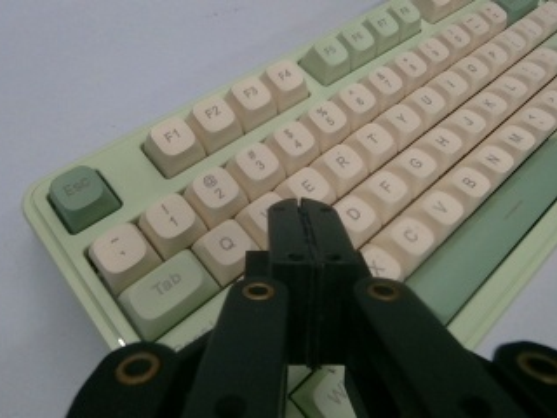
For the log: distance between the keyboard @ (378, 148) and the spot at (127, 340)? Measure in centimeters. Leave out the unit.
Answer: 11.6
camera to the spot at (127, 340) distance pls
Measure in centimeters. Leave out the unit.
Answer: 11.1
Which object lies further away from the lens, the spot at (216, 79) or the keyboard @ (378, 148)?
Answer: spot at (216, 79)
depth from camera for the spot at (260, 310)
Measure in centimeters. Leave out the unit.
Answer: 6.6
